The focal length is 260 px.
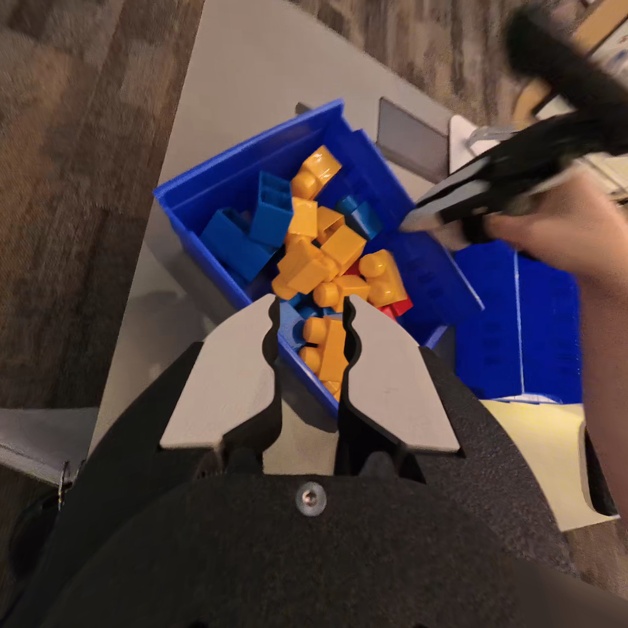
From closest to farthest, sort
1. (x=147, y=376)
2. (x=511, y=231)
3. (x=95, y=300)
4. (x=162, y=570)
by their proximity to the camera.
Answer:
(x=162, y=570) < (x=511, y=231) < (x=147, y=376) < (x=95, y=300)

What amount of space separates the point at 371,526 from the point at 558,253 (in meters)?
0.269

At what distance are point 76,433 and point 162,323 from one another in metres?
0.321

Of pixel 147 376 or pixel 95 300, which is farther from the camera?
pixel 95 300

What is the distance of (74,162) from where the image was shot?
2.809ft

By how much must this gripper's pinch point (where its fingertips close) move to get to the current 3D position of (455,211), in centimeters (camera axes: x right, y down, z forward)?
(12.8, -8.5, 9.3)

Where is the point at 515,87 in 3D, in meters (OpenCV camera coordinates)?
(1.671, -1.871, 2.180)

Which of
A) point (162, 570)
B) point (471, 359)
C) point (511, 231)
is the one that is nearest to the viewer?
point (162, 570)

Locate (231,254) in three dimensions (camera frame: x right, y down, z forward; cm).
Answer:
(-8.1, -5.8, 25.7)

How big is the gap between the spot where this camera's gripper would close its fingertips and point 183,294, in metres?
0.186

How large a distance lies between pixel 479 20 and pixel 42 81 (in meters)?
2.991

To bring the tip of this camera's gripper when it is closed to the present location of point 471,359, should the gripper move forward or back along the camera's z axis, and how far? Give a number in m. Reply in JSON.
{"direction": "forward", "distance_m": 0.250}

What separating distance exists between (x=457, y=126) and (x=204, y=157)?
493 mm

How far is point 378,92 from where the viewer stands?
1.441 ft

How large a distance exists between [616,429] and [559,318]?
30.9 cm

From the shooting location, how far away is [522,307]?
1.702 ft

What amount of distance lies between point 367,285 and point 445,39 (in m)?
2.623

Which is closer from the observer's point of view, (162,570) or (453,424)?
(162,570)

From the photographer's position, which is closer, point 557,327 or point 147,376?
point 147,376

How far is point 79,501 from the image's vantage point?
0.052 meters

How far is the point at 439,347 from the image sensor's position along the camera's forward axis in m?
0.412

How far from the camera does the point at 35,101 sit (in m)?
0.839

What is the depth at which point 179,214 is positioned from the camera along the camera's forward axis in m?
0.222

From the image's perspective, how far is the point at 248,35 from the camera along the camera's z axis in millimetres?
350

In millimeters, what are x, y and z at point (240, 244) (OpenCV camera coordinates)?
(-70, -66, 251)

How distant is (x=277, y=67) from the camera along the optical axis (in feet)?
1.186

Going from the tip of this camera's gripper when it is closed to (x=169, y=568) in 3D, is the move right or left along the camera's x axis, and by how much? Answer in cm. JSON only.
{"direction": "left", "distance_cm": 2.2}
